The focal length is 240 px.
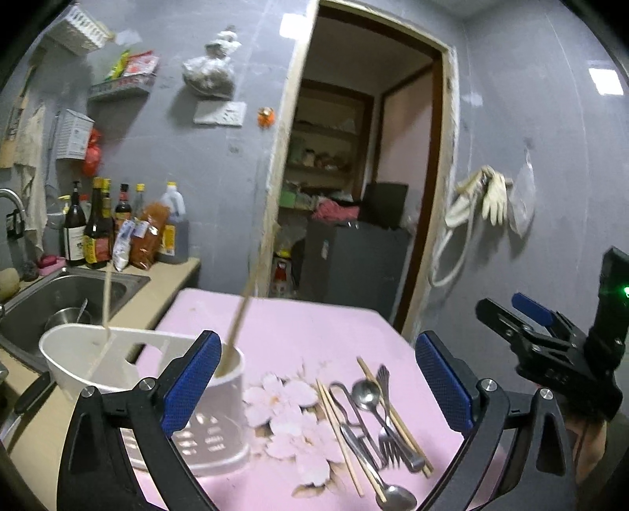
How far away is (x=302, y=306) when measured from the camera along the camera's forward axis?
21.14 inches

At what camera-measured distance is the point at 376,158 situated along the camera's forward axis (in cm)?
191.1

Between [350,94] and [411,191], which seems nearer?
[411,191]

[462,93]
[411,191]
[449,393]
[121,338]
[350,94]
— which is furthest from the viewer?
[350,94]

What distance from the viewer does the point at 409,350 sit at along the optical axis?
425 mm

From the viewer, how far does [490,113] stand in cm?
70.5

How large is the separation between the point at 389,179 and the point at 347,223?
1.703ft

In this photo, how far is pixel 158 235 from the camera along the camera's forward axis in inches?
23.85

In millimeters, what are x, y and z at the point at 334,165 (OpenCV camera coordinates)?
(168, -904, 2060)

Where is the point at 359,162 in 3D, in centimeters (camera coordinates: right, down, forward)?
(39.4, -92.7, 201.7)

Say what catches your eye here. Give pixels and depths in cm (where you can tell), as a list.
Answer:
- pink worktop (299,326): 45.5 cm
- white caddy (157,366)

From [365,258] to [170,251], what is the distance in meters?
0.999

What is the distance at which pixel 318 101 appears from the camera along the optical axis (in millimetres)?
1878

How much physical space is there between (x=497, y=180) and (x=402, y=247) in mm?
762

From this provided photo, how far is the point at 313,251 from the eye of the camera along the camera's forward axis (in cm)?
154.8

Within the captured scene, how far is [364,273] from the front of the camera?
1354mm

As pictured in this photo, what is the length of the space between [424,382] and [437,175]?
943 mm

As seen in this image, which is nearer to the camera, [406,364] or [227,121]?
[406,364]
